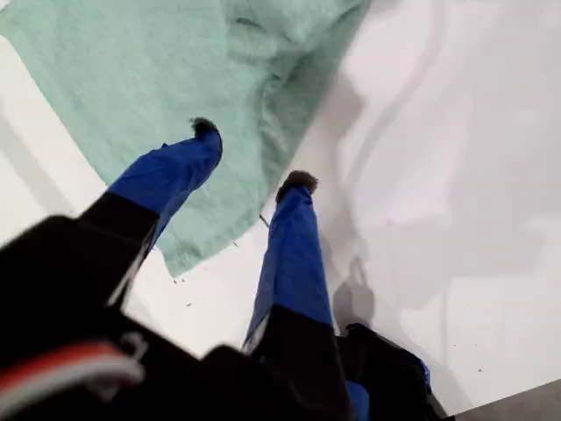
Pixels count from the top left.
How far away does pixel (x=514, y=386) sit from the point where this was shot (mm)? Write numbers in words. Three hundred thirty-three millimetres.
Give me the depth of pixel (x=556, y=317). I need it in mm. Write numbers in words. Three hundred eight millimetres.
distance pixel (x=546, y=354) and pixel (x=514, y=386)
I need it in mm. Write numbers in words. Thirty-six millimetres.
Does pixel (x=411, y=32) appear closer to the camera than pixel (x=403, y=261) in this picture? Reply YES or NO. YES.
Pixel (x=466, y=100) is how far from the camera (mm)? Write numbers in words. Two hundred seventy-one millimetres.
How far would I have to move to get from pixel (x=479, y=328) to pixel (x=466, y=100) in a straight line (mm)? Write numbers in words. One hundred sixty-nine millimetres.
